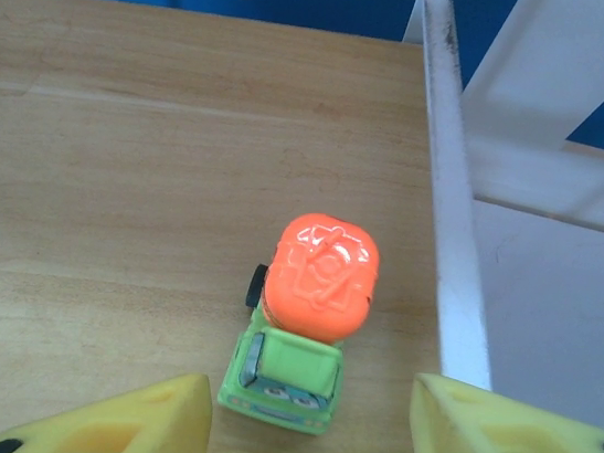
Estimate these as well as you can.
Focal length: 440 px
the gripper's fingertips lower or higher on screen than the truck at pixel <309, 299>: lower
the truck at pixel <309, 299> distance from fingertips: 20 millimeters
